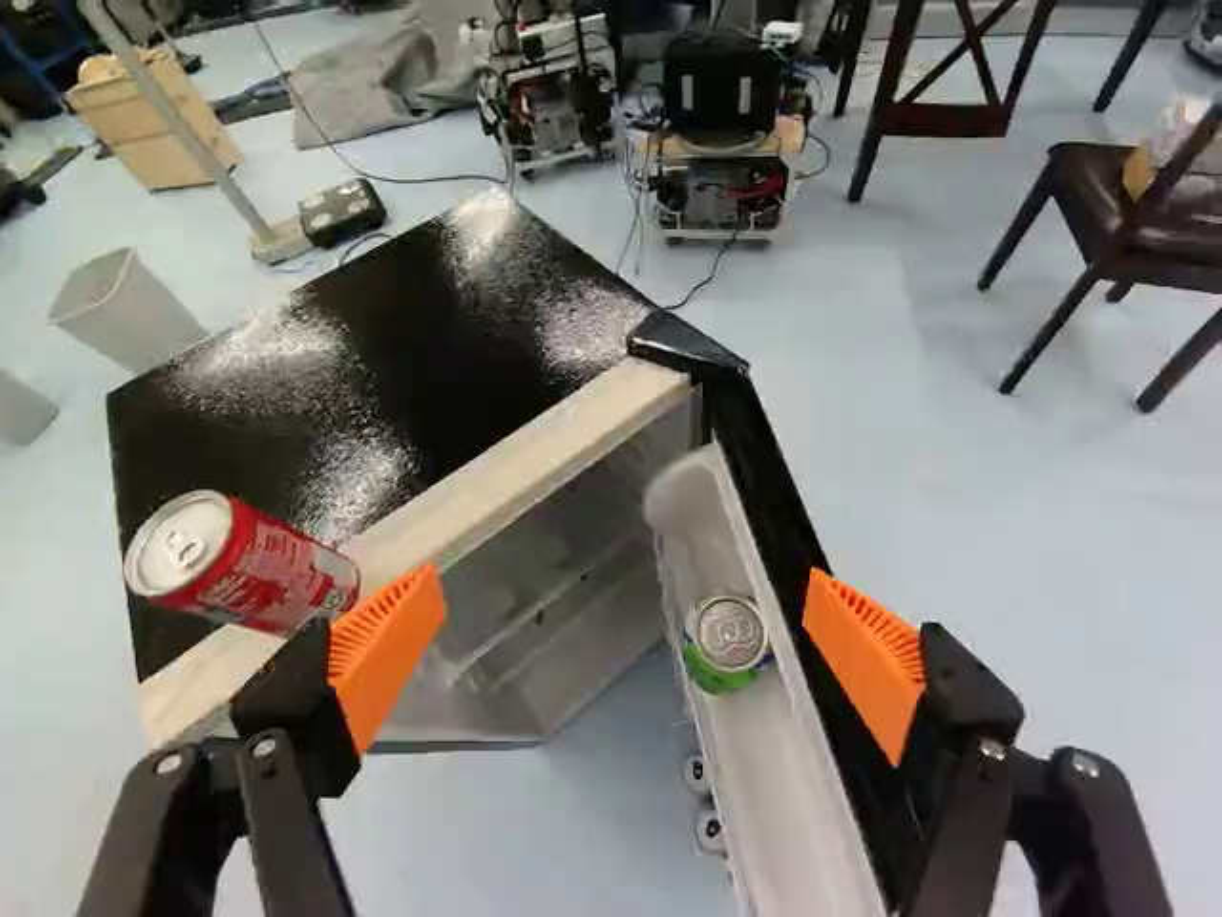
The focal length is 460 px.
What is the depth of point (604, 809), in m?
0.885
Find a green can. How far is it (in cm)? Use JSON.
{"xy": [728, 642], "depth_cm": 31.1}
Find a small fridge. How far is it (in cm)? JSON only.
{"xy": [306, 383], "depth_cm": 42.1}
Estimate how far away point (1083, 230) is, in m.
1.010
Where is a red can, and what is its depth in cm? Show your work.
Position in the image: (277, 572)
Endpoints: (224, 624), (264, 515)
Apparent size = √((264 - 224)² + (624 - 515)²) = 116 px
Real size ≈ 6.6 cm
Distance = focal length · real size / apparent size = 460 · 6.6 / 116 = 26.2 cm
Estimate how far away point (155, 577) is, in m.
0.230
